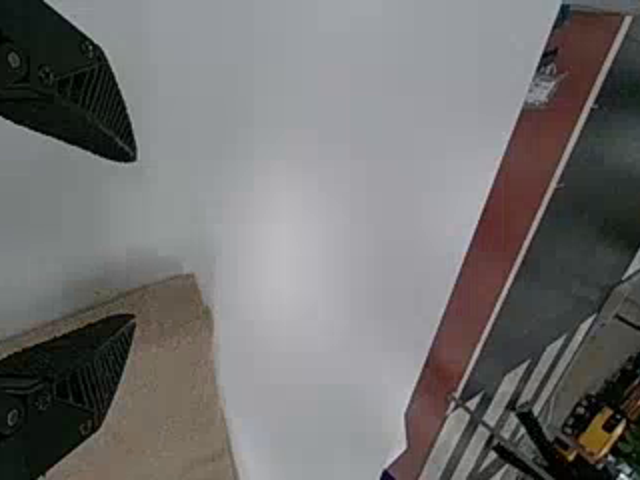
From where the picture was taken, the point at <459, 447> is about one hundred seventy-one inches away.
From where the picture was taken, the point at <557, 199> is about one hundred twenty-three inches away.
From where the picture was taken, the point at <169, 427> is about fourteen inches away.
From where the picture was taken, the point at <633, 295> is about two hundred fifty-four inches away.
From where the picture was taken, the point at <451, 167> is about eighteen inches away.
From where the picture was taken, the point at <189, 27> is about nine inches away.
